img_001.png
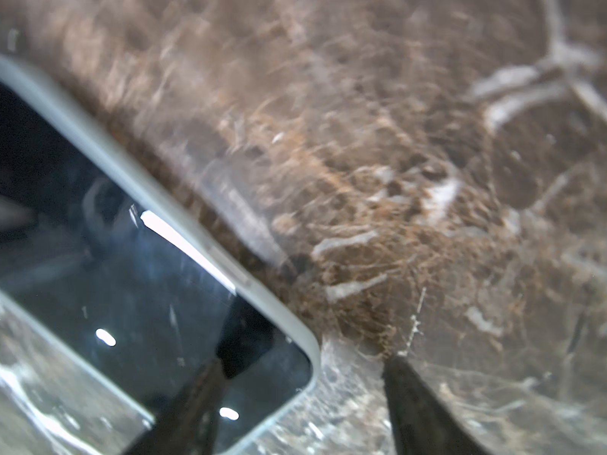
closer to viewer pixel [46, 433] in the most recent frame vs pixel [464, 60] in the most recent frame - Pixel [464, 60] in the most recent frame
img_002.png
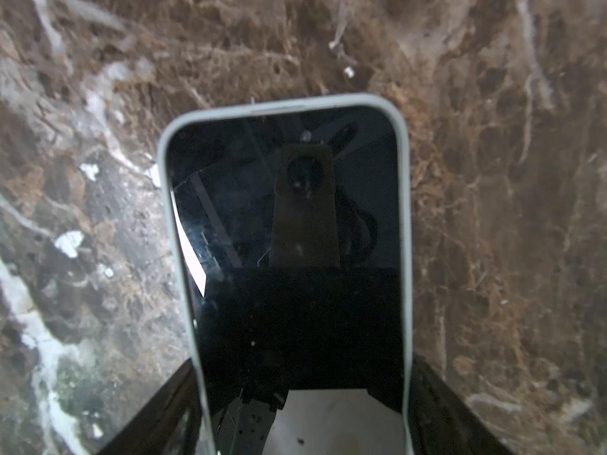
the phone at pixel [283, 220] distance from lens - 87 mm
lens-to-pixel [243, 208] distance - 86 mm
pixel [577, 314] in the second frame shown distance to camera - 97 mm
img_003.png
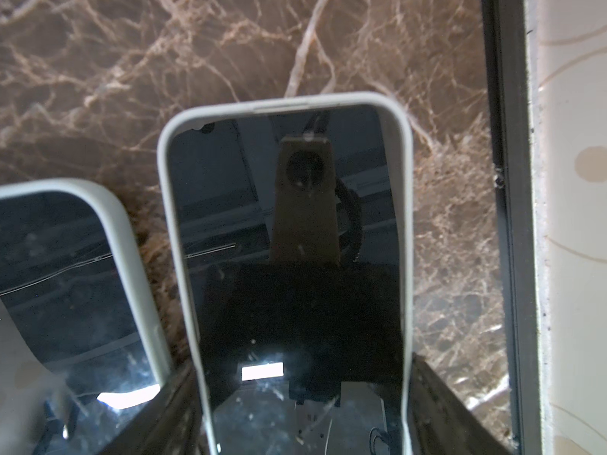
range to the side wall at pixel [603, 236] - 138 mm
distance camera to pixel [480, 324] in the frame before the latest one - 97 mm
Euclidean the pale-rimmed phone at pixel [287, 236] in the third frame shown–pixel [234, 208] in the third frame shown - 20 mm
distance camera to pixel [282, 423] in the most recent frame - 97 mm
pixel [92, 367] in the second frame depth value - 97 mm
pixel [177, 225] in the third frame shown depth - 83 mm
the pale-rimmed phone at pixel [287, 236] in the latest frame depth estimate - 89 mm
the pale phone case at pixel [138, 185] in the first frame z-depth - 83 mm
